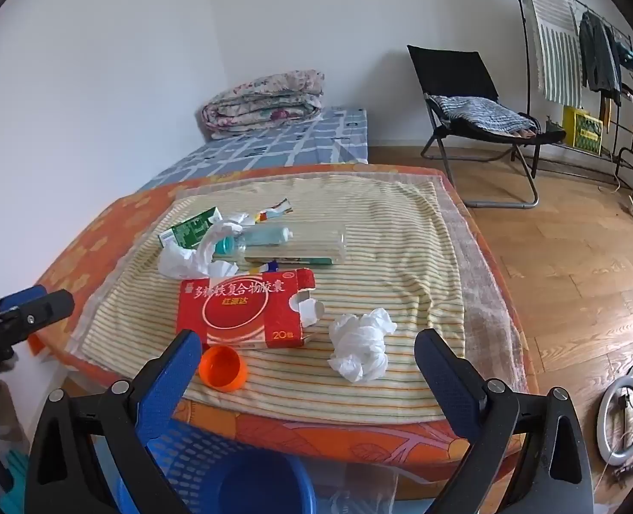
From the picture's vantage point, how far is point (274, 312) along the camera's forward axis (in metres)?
0.255

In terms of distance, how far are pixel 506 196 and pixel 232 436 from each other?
141.6 cm

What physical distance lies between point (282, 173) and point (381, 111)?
53.25 inches

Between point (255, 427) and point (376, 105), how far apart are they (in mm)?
1901

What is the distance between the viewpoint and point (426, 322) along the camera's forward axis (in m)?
0.259

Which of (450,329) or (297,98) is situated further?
(297,98)

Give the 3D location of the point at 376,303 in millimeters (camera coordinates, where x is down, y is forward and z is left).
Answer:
(52, 290, -68)

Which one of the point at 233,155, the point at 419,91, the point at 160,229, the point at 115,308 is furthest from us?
the point at 419,91

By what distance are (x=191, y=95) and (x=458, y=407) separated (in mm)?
1737

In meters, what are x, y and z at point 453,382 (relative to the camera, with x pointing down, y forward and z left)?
(0.041, 0.071, -0.045)

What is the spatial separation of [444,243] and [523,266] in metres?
0.616

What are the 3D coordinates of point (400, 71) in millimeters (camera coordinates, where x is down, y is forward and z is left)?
(-1250, 1398, -581)

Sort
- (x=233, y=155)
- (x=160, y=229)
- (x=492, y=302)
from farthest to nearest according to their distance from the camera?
(x=233, y=155)
(x=160, y=229)
(x=492, y=302)

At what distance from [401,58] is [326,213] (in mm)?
1642

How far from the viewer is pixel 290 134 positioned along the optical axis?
114.6 centimetres

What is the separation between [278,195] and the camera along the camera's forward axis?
523mm

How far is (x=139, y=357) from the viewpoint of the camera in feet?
0.846

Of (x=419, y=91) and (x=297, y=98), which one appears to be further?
(x=419, y=91)

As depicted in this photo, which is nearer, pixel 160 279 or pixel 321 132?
pixel 160 279

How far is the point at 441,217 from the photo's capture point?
1.318 feet

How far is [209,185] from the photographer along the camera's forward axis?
24.29 inches

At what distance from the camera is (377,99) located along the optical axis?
5.102ft

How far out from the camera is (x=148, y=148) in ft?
3.269
